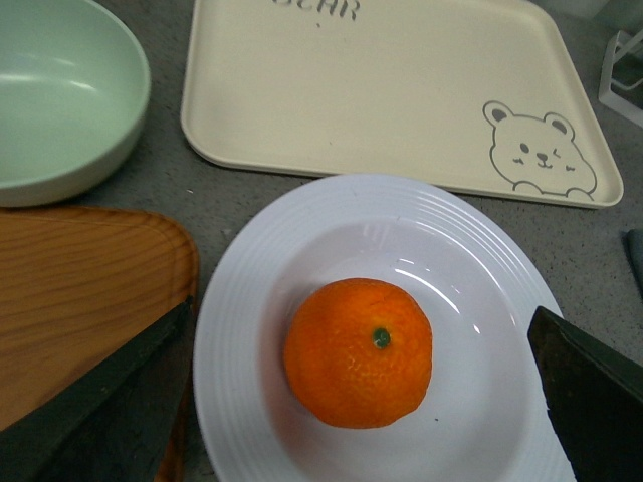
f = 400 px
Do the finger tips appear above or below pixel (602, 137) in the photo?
In the photo, the finger tips are below pixel (602, 137).
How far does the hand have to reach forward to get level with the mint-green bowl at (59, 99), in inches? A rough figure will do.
The gripper's remaining advance to be level with the mint-green bowl at (59, 99) is 7 in.
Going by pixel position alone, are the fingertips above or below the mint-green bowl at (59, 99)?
The fingertips appear below the mint-green bowl at (59, 99) in the 2D image.
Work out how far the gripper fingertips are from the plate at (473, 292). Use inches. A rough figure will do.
Right now, the plate at (473, 292) is 7 in from the gripper tips.
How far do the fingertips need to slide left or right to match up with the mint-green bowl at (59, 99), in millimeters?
The arm's lateral step to align the jaws with the mint-green bowl at (59, 99) is 175 mm left.
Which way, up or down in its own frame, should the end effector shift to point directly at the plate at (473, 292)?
In the gripper's own frame, pointing straight at the plate at (473, 292) requires the gripper to move down.
